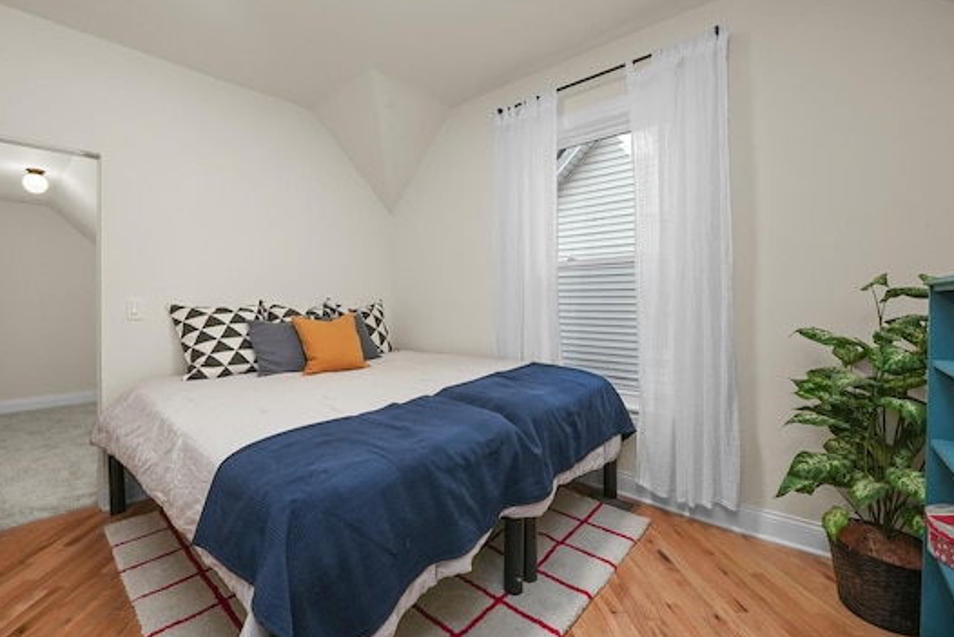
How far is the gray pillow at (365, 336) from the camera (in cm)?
289.8
